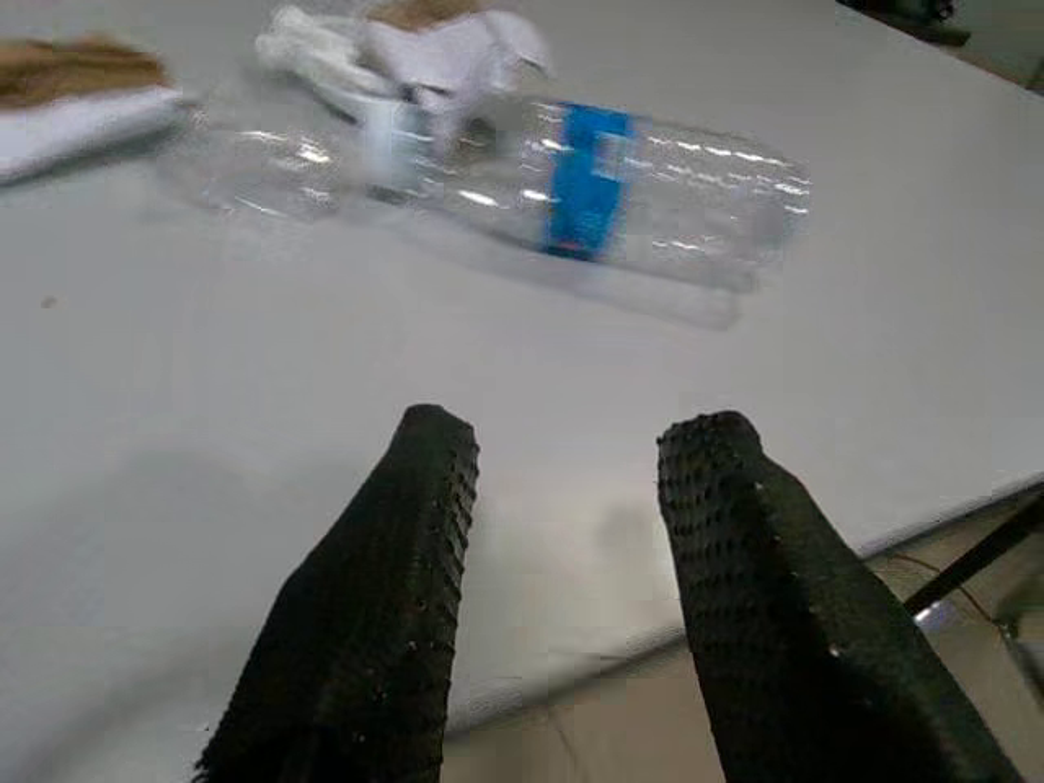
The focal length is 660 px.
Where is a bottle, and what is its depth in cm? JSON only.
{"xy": [571, 180], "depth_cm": 22.0}
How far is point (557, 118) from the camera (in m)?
0.224
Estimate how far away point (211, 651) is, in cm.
11.9
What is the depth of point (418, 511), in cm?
7.3
